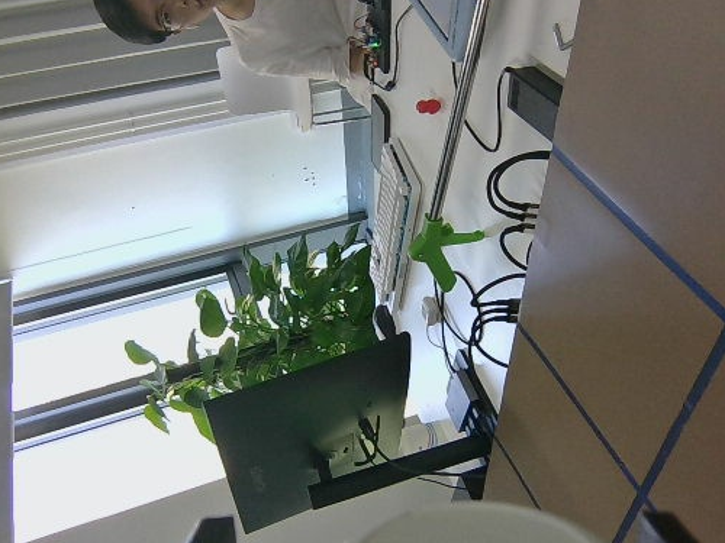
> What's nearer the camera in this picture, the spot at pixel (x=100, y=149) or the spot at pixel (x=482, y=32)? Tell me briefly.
The spot at pixel (x=482, y=32), I think.
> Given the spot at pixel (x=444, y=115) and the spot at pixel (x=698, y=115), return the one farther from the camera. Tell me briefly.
The spot at pixel (x=444, y=115) lies farther out.
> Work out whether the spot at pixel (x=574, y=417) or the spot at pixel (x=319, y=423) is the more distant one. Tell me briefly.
The spot at pixel (x=319, y=423) is the farther one.
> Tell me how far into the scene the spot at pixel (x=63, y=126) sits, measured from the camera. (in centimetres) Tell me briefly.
It's about 328.3 cm away.
